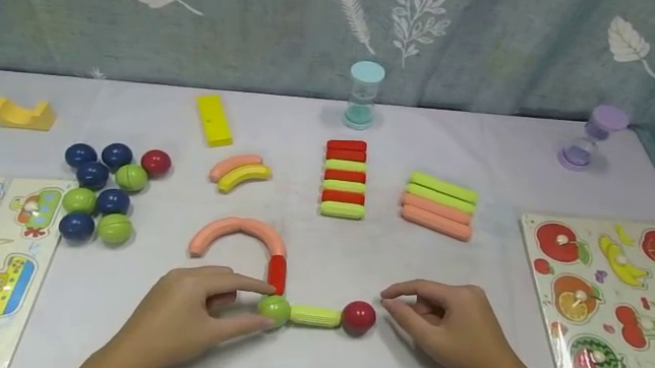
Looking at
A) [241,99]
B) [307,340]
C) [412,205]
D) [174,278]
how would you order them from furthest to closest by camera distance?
[241,99] → [412,205] → [307,340] → [174,278]

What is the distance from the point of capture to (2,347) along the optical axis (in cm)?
45.5

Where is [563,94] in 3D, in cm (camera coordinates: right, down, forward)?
(35.3, -14.8, 73.1)

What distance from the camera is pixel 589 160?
678 millimetres

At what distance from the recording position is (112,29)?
634 millimetres

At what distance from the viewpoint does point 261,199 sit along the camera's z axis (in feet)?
1.948

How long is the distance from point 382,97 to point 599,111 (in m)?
0.282

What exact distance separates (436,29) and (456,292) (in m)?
0.364

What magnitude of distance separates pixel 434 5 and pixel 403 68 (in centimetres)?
10.7

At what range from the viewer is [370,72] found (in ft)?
1.999

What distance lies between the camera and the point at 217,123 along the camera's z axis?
25.45 inches

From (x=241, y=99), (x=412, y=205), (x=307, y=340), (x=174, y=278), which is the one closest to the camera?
(x=174, y=278)

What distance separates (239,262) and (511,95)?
47.4 cm

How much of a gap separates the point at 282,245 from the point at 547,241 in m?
0.316

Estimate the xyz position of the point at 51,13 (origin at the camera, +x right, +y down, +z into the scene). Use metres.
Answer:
(-0.349, -0.238, 0.623)

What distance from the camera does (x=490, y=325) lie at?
1.512 ft

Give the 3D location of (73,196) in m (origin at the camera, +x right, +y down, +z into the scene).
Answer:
(-0.277, 0.016, 0.539)

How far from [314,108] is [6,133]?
1.295 ft

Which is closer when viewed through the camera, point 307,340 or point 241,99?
point 307,340

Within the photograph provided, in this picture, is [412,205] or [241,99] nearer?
[412,205]

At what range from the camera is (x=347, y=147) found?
0.647 m

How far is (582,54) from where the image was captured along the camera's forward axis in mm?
676

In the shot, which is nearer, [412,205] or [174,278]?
[174,278]
